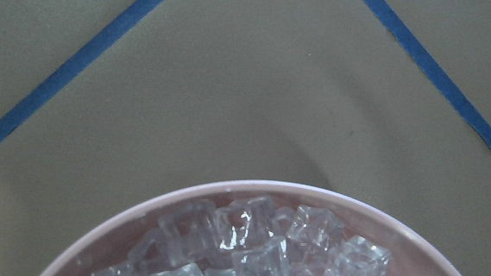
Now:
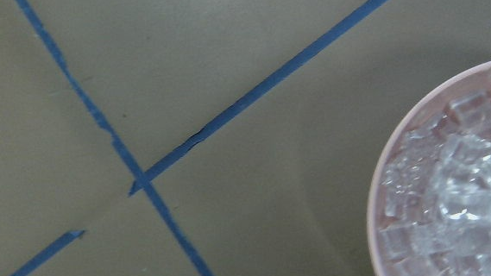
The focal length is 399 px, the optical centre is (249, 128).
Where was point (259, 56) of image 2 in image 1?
out of view
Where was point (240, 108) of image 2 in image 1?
out of view
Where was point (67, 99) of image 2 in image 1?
out of view
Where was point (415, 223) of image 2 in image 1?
out of view
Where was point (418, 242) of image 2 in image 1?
out of view
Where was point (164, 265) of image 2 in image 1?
out of view
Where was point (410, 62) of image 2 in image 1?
[141, 137]
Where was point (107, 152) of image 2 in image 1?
out of view
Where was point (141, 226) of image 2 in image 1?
out of view
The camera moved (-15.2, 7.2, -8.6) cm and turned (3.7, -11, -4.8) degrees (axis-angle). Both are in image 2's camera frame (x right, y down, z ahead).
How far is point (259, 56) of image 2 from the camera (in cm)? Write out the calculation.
In image 1: out of view, so can't triangulate
Depth by eye ≈ 35.0 cm
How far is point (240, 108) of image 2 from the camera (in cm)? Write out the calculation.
In image 1: out of view, so can't triangulate
Depth by eye ≈ 35.1 cm
